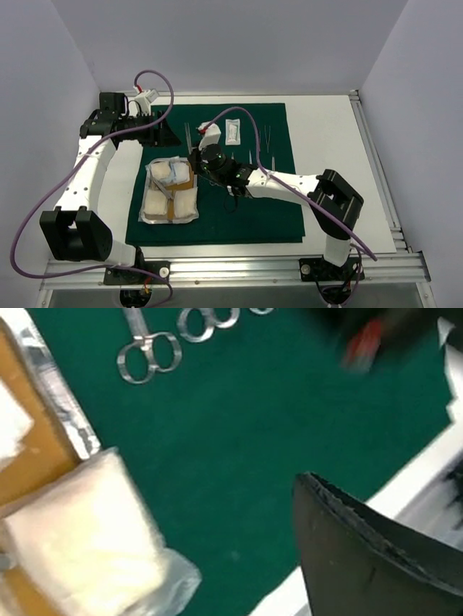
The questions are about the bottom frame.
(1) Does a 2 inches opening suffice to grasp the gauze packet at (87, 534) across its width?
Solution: No
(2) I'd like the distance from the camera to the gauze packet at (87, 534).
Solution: Approximately 13.9 inches
